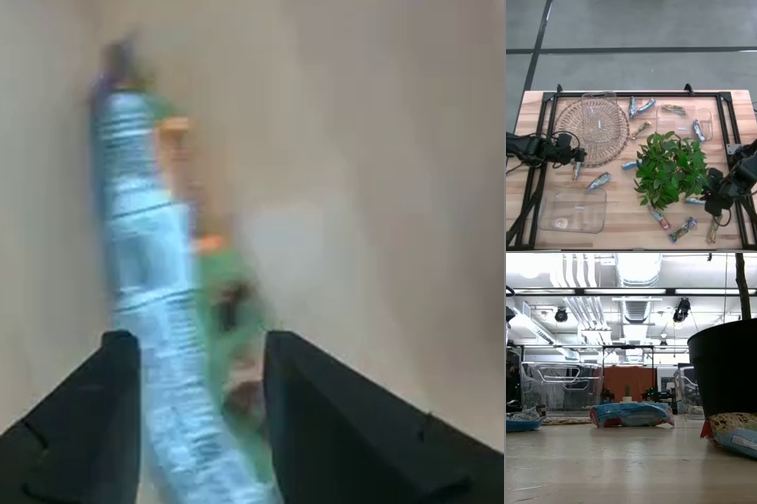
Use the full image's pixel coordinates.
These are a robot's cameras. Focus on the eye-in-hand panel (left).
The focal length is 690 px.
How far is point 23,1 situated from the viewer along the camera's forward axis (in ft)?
0.571

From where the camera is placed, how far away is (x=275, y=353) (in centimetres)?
10.0

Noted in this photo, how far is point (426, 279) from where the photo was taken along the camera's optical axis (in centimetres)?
16.1

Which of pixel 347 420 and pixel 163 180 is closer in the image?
pixel 347 420

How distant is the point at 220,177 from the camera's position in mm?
167

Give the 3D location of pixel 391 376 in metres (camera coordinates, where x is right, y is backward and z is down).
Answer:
(0.031, -0.162, 0.028)

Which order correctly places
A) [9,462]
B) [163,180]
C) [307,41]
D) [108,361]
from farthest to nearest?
[307,41] → [163,180] → [108,361] → [9,462]

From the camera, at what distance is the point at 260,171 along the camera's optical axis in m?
0.166

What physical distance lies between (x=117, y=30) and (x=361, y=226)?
3.05 inches

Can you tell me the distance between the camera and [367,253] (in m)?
0.163

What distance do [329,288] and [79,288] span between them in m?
0.062

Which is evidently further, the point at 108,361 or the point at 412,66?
the point at 412,66

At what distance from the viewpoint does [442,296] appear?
0.161 metres

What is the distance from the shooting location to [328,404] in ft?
0.267

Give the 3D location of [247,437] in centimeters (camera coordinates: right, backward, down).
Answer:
(-0.1, -14.8, 3.9)

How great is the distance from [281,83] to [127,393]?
0.103 metres

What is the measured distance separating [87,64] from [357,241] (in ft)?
0.263
